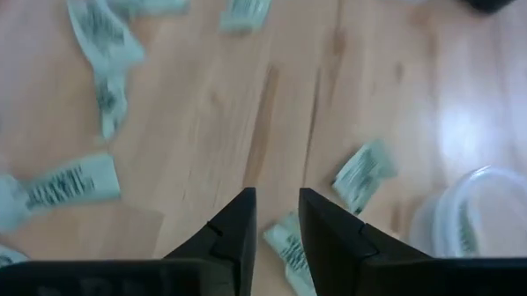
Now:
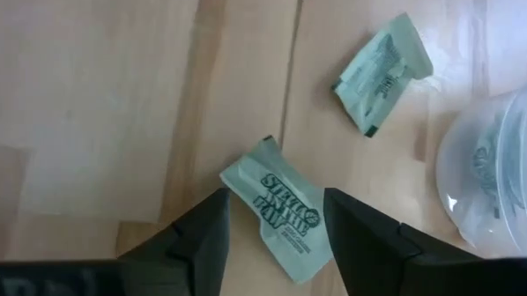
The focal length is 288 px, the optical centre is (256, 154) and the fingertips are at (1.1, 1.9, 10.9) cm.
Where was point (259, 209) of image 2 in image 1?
[285, 258]
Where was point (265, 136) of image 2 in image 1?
[289, 212]
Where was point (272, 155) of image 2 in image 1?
[293, 224]
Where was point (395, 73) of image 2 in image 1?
[372, 174]
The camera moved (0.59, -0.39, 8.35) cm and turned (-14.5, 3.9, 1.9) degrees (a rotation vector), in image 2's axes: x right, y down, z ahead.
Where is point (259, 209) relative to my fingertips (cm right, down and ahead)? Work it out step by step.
In image 1: (285, 258)
Lens distortion: small
With the camera's turn undone = (285, 258) rotated by (14.5, -3.9, -1.9) degrees = (266, 180)
Parallax in y = 180 - 209 = -29 px
Pixels from centre = 180 - 154 = 26 px
Depth = (focal length · move down - pixels from centre · move ahead) / parallax = (288 · (-0.39) - 26 · 8.35) / (-29) = (-112.32 - 217.1) / (-29) = -329.42 / (-29) = 11.4 cm
Right of the camera = (x - centre x) · depth / focal length = (259 - 256) · 11.4 / 288 = 0.1 cm
Down from the camera = (y - centre y) · depth / focal length = (209 - 154) · 11.4 / 288 = 2.2 cm
From the fingertips = (right, down, depth) - fingertips = (0.1, 2.2, 11.4) - (1.1, 1.9, 10.9) = (-1.0, 0.3, 0.5) cm
Between the fingers? yes
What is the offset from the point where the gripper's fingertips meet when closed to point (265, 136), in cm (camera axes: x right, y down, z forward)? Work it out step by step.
In image 1: (289, 212)
Lens distortion: small
With the camera's turn undone = (289, 212) rotated by (14.5, -3.9, -1.9) degrees = (269, 137)
Parallax in x = 269 - 265 = 4 px, too small to triangulate
Depth ≈ 12.1 cm
Right of the camera = (x - centre x) · depth / focal length = (265 - 256) · 12.1 / 288 = 0.4 cm
Down from the camera = (y - centre y) · depth / focal length = (136 - 154) · 12.1 / 288 = -0.8 cm
From the fingertips = (right, down, depth) - fingertips = (0.4, -0.8, 12.1) - (1.1, 1.9, 10.9) = (-0.7, -2.7, 1.2) cm
Between the fingers? no
